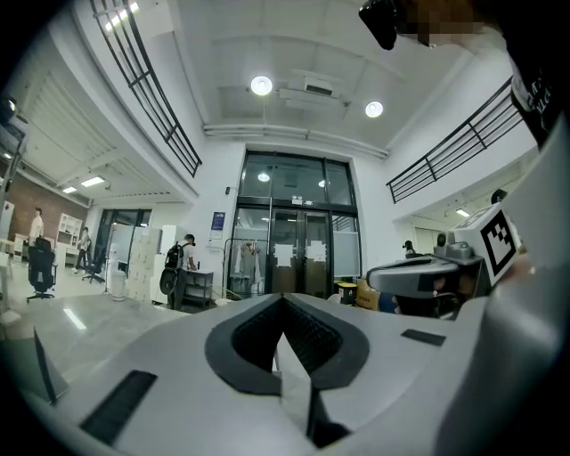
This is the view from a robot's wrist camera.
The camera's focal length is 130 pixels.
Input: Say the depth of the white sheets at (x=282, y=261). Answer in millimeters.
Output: Roughly 3201 mm.
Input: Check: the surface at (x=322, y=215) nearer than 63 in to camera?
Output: no
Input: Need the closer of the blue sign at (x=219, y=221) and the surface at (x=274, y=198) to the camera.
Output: That's the blue sign at (x=219, y=221).
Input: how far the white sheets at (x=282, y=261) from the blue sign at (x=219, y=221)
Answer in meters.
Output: Around 1.789 m, point to point.
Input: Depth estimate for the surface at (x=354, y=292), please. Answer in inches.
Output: Roughly 111.0 in from the viewpoint.
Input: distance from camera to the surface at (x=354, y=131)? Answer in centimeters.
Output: Roughly 373.2 cm.
